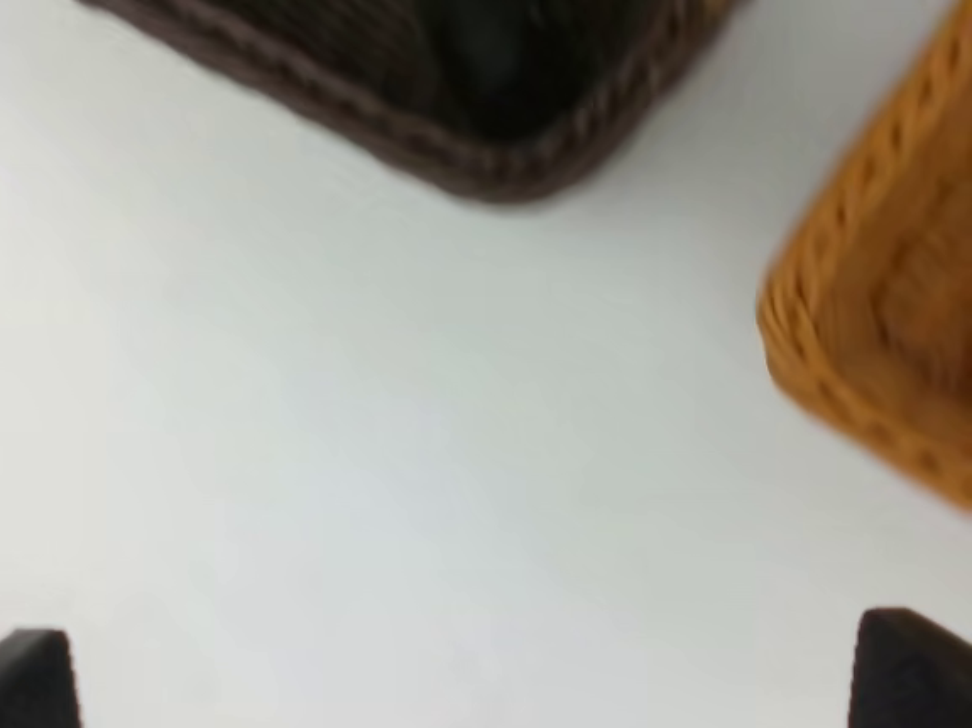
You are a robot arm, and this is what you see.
The off-center distance of the orange basket at x=878, y=330 from the gripper centerline is 125 millimetres right.
To be level with the orange basket at x=878, y=330, the gripper must still advance 180 millimetres.
